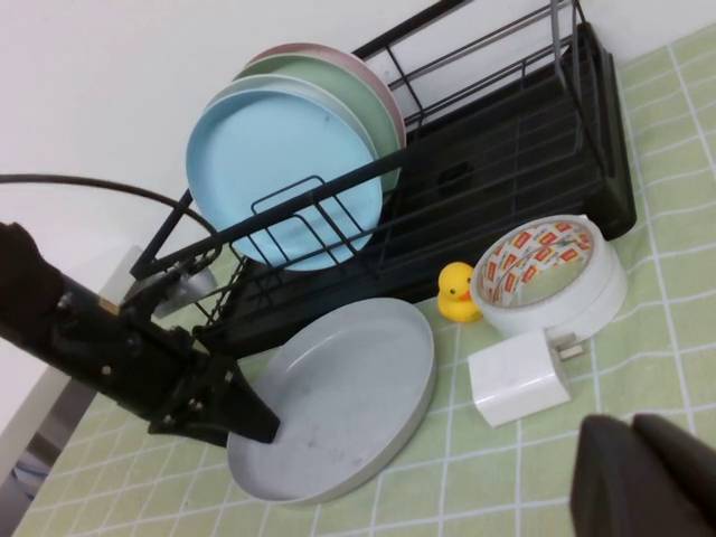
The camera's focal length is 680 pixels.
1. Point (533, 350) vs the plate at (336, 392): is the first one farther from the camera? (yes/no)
no
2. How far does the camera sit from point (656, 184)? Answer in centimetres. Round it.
47 cm
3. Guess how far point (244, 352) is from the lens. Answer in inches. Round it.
25 in
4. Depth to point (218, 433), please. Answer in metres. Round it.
0.52 m
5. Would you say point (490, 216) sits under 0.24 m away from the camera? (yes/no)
no
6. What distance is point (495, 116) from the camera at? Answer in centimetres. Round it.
42 cm
